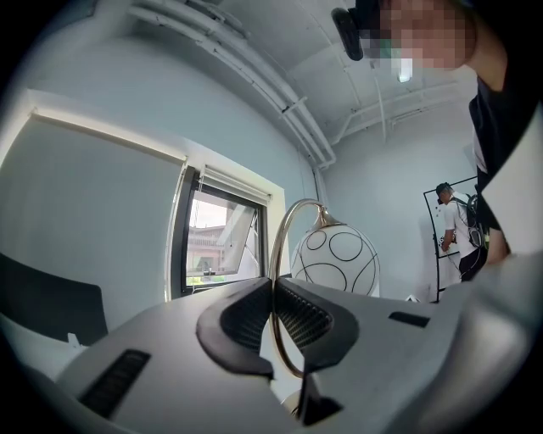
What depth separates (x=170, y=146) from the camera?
22.93 inches

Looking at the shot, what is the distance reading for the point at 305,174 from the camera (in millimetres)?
1886

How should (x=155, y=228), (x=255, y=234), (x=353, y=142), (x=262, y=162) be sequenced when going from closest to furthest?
(x=155, y=228) < (x=262, y=162) < (x=255, y=234) < (x=353, y=142)

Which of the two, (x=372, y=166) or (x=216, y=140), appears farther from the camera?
(x=372, y=166)

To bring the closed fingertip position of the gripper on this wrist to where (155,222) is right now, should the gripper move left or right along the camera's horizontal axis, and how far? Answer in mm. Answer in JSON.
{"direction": "left", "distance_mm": 588}

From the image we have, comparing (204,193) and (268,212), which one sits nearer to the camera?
(204,193)

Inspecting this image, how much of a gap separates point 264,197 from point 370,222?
68.30 inches

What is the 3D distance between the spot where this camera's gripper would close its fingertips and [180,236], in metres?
0.79

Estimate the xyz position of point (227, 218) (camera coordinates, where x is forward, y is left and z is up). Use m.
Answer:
(1.073, 0.384, -0.017)

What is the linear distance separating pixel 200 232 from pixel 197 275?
319mm

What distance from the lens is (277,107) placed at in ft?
4.09

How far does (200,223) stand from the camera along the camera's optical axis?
0.88m

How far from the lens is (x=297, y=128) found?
5.104 ft

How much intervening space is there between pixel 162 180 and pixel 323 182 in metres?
2.38

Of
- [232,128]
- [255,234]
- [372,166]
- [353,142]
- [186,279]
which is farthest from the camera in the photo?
[353,142]

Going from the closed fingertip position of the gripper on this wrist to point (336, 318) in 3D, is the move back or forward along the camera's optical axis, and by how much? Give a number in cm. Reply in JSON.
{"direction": "back", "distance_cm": 6.1}

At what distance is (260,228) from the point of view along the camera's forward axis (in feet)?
4.11

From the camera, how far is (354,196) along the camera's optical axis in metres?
1.95

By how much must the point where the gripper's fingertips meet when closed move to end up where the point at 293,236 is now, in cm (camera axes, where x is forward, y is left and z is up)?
(104.8, -19.2, -13.0)

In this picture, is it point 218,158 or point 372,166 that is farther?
point 372,166

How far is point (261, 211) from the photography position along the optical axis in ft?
4.26

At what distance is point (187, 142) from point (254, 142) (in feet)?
1.94

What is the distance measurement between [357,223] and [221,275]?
2.05 metres

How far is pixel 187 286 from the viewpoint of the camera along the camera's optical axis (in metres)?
0.64

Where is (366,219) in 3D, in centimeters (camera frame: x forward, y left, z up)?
(178.7, -150.6, -4.6)

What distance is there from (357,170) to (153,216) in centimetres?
273.3

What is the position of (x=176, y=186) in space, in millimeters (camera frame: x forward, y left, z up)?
(626, 547, 174)
